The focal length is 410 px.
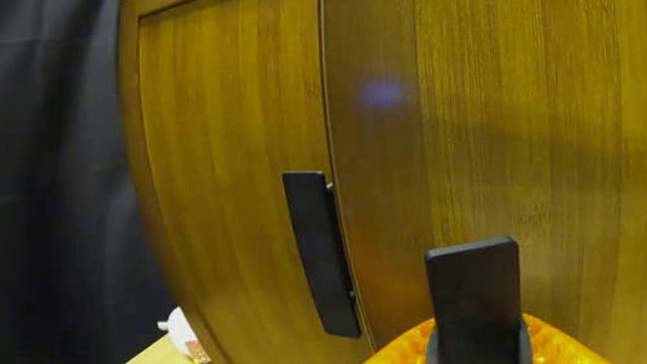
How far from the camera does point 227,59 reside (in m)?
0.289

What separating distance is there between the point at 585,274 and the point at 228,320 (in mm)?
350

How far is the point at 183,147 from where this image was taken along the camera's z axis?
337 millimetres

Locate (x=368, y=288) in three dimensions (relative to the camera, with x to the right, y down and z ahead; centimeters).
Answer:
(1.7, 5.2, 16.8)

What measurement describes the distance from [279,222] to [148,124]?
0.167 m

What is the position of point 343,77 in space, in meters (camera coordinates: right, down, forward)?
(0.006, -0.043, 0.143)

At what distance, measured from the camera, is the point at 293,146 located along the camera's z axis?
284 mm

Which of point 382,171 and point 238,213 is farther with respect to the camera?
point 238,213

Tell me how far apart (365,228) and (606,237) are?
5.00 inches

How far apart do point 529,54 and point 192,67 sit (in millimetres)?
262

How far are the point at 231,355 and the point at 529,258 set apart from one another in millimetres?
392

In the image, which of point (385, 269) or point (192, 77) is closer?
point (385, 269)

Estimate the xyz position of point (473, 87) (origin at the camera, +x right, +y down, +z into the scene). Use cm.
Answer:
(6.1, -4.4, 15.1)

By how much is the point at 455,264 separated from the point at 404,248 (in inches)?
1.60

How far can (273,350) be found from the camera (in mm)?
388

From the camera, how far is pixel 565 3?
13.6 centimetres

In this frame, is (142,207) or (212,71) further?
(142,207)

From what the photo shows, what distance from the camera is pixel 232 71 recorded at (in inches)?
11.43

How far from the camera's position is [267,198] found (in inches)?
12.22

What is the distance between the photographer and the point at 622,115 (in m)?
0.149

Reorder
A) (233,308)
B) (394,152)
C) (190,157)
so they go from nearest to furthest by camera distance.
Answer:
(394,152) < (190,157) < (233,308)

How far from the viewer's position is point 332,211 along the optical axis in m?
0.252

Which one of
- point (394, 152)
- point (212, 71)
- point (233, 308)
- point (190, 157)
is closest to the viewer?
point (394, 152)
